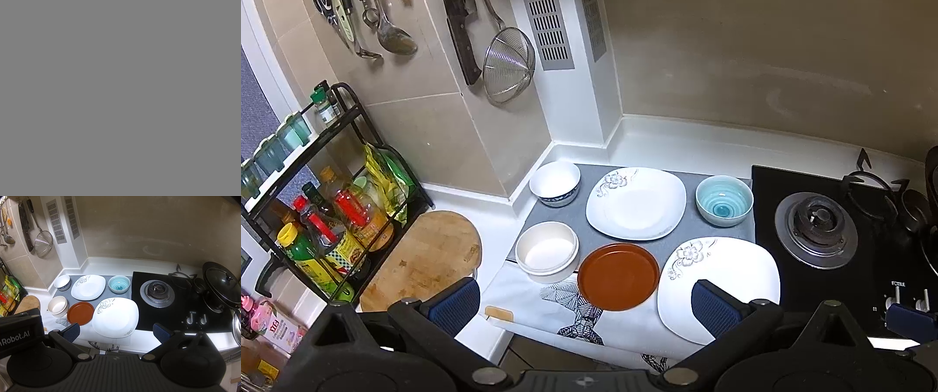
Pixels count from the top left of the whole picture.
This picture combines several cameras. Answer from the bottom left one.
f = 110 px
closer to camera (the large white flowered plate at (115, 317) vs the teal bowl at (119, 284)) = large white flowered plate
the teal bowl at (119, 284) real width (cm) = 12.1
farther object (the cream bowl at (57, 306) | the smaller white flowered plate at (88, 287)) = smaller white flowered plate
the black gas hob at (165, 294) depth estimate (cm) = 56.5
